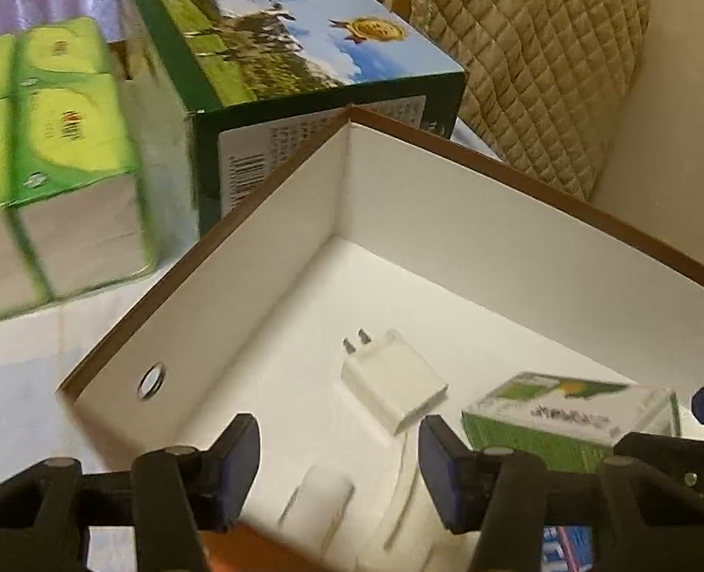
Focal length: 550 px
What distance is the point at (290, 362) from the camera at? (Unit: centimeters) 34.0 centimeters
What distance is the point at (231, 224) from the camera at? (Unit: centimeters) 26.1 centimeters
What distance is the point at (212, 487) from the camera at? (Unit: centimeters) 9.7 centimeters
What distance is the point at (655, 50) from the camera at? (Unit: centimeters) 71.1 centimeters
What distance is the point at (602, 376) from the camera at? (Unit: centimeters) 36.2 centimeters
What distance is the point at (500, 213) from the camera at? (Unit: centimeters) 33.0 centimeters
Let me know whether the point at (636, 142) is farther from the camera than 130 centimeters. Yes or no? No
